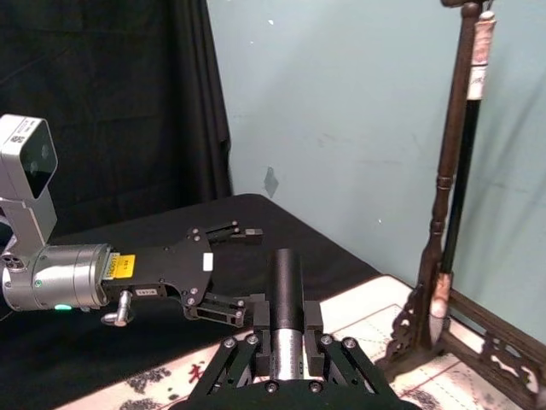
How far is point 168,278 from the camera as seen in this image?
29.1 cm

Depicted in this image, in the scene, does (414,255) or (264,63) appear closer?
(414,255)

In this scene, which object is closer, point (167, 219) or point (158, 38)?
point (167, 219)

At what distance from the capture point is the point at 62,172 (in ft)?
2.403

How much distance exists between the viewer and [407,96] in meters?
0.404

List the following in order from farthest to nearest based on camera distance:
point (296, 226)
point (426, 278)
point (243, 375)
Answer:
1. point (296, 226)
2. point (426, 278)
3. point (243, 375)

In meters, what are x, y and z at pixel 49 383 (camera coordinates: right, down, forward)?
(-0.233, 0.185, 0.345)

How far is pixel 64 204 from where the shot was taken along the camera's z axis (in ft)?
2.465

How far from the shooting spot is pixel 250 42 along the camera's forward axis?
2.232 feet

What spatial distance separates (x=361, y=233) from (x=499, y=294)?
20.6 cm

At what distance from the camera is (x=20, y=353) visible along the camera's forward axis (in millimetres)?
385

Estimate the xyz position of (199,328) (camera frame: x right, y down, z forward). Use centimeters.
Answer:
(-9.0, 14.9, 40.5)

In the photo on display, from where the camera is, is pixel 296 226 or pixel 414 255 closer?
pixel 414 255

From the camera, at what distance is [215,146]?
0.862m

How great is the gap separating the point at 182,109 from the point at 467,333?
74.9 cm

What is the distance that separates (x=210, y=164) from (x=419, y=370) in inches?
26.70

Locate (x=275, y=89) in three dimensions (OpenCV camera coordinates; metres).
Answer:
(0.003, -0.224, 0.644)

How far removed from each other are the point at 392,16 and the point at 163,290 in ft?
1.306

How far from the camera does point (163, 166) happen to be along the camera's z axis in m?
0.864

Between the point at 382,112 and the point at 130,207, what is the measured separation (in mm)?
657

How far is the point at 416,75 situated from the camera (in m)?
0.388

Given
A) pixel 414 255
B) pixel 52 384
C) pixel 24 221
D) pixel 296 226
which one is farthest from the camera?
pixel 296 226

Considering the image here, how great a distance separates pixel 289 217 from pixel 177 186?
15.01 inches
